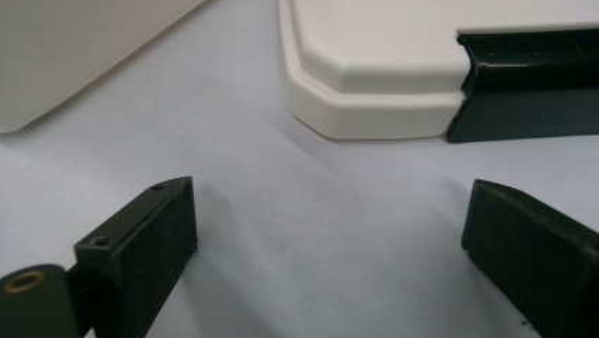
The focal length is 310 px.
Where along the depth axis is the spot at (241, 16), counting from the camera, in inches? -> 5.8 inches
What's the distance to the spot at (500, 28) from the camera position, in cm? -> 10.0 centimetres
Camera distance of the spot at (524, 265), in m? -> 0.066 metres
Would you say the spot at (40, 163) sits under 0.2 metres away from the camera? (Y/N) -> Y
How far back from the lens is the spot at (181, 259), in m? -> 0.077 metres
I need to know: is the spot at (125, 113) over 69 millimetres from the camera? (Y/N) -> Y
